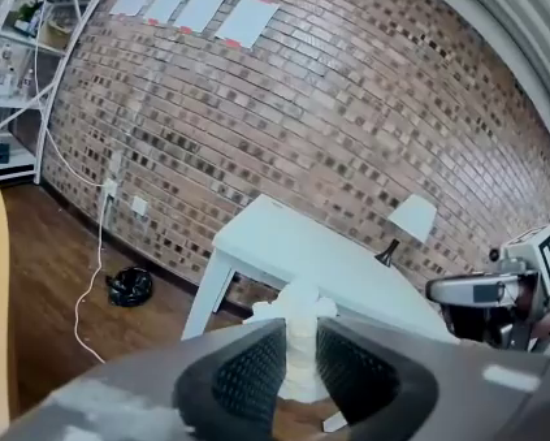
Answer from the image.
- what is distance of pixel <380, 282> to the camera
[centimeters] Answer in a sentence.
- The photo places pixel <380, 282> at a depth of 58.4 centimetres.
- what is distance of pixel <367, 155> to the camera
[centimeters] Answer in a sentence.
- The photo places pixel <367, 155> at a depth of 86.2 centimetres.
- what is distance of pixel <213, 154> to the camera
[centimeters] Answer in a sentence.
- The photo places pixel <213, 154> at a depth of 92.9 centimetres.
